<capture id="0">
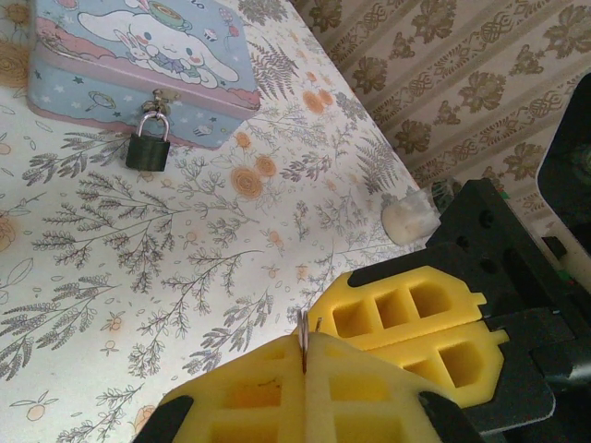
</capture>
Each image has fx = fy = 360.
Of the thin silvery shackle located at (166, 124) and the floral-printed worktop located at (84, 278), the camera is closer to the floral-printed worktop.
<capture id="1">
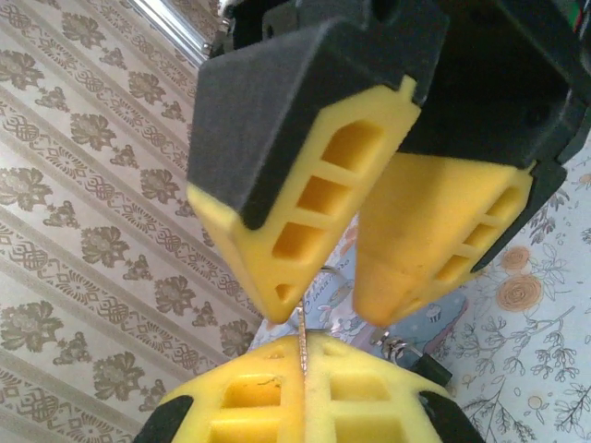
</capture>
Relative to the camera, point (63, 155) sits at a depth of 558 mm.
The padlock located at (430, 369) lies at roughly 308 mm from the camera.
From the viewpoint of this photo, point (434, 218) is 107 mm away.
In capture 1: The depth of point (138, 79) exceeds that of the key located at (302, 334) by 582 mm.
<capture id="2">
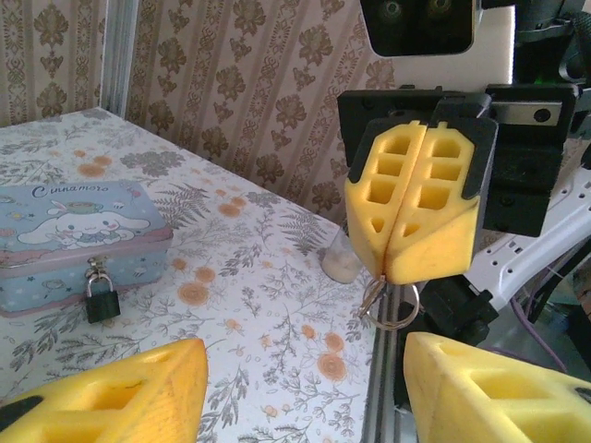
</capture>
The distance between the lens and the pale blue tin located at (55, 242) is 364 mm.
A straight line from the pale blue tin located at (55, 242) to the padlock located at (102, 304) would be 80 mm long.
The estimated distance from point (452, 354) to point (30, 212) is 443 mm.
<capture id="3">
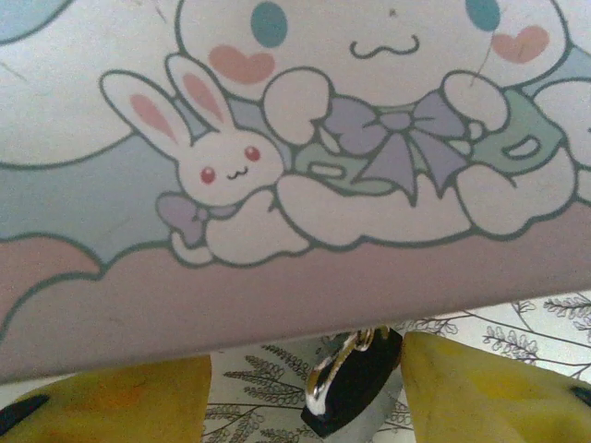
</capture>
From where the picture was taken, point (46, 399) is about 64 mm away.
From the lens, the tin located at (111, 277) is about 46 mm away.
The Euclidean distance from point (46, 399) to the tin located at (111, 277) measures 37 mm.
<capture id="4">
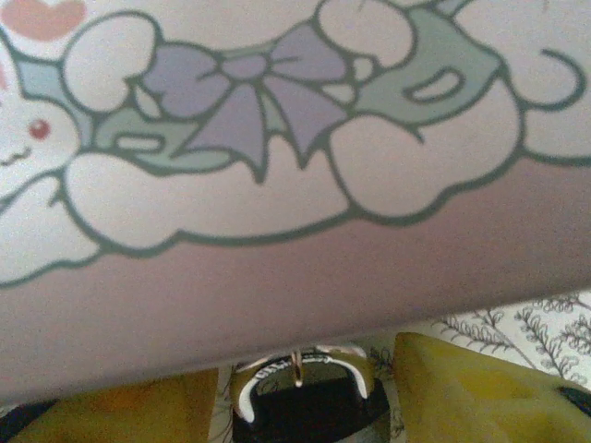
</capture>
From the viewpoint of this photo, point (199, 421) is 79 mm away.
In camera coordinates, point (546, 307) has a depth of 100 mm.
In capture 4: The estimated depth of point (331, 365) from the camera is 83 mm.
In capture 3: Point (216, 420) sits 108 mm from the camera.
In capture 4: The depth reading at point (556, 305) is 100 mm.
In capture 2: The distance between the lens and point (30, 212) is 382 mm.
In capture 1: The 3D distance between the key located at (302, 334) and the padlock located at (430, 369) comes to 267 mm.
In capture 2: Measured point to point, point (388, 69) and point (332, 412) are 564 mm apart.
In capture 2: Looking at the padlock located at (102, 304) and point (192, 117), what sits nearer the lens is the padlock located at (102, 304).
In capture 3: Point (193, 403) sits 81 mm from the camera.
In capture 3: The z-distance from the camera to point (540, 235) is 50 mm.
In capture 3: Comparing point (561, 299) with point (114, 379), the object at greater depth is point (561, 299).
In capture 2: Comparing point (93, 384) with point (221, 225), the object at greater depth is point (221, 225).
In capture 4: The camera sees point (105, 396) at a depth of 66 mm.
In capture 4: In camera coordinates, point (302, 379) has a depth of 83 mm.
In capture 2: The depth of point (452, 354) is 78 mm.
